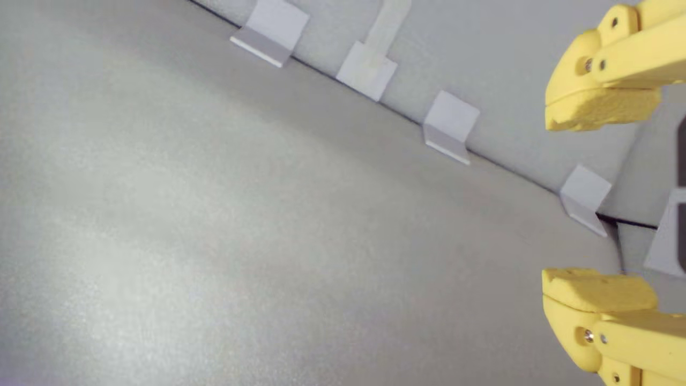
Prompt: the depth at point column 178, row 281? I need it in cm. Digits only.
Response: 34.3

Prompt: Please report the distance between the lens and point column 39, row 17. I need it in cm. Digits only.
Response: 42.9

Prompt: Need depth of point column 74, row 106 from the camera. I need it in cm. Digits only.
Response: 39.1

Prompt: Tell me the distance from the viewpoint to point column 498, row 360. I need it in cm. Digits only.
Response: 42.1

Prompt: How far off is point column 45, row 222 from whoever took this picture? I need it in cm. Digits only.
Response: 32.9

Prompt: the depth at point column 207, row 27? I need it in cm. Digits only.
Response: 53.2

